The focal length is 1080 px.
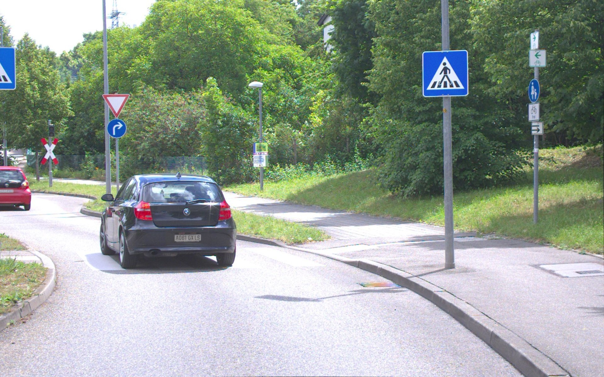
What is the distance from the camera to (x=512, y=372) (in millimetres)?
8124

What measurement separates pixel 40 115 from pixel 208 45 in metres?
11.2

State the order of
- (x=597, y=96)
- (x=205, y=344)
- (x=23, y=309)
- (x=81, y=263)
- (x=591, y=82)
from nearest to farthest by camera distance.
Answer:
(x=205, y=344)
(x=23, y=309)
(x=81, y=263)
(x=597, y=96)
(x=591, y=82)

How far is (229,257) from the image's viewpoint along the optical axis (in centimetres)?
1610

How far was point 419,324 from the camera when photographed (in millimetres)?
10641

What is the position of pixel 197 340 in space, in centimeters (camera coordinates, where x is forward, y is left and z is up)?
(952, 91, -137)

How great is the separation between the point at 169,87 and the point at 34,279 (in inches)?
1821

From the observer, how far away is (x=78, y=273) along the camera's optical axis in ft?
50.8

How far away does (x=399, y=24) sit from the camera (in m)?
27.7

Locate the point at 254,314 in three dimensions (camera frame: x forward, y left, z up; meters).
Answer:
(11.29, 0.48, -1.35)

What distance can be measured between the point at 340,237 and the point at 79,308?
32.3 ft

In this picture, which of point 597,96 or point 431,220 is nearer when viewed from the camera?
point 597,96

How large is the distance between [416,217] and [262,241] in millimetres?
4638

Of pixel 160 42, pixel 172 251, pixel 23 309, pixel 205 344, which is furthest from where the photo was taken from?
pixel 160 42

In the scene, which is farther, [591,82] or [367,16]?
[367,16]

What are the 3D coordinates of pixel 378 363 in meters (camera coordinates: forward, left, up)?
(8.49, -0.62, -1.40)

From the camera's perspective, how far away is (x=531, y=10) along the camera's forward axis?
66.2ft

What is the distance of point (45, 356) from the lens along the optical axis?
863 cm

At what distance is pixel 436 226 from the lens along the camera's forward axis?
22.9 meters

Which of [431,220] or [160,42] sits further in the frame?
[160,42]

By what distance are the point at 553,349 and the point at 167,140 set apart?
43962 mm

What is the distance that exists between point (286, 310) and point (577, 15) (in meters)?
10.2

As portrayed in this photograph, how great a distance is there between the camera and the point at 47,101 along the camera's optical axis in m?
53.8
